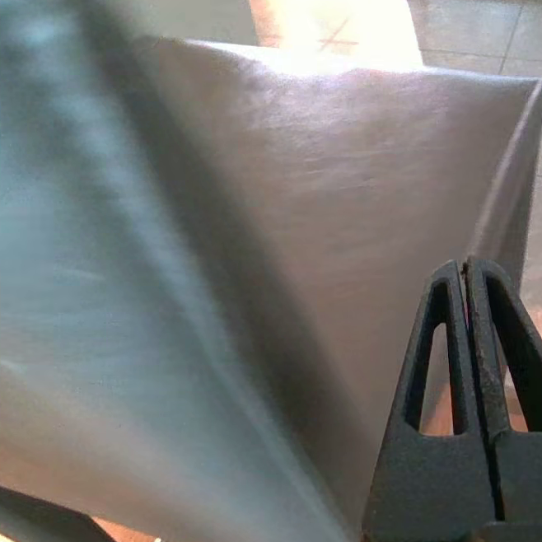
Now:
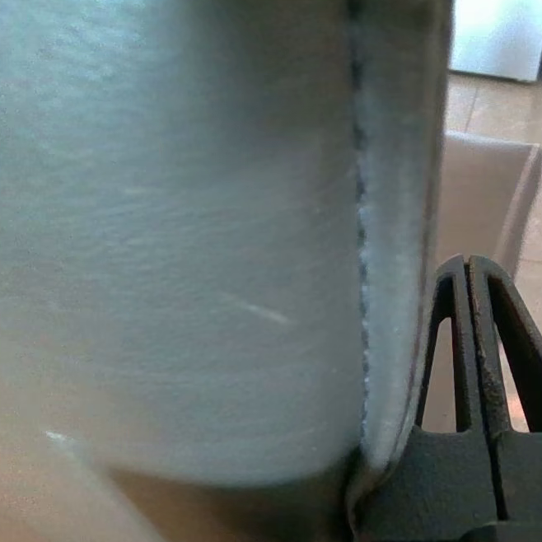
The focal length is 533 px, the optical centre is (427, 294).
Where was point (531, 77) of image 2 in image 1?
out of view
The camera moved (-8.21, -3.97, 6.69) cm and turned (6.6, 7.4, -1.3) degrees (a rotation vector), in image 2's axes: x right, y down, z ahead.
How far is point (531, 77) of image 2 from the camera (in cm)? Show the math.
Match in image 1: out of view, so can't triangulate
Depth ≈ 207.1 cm
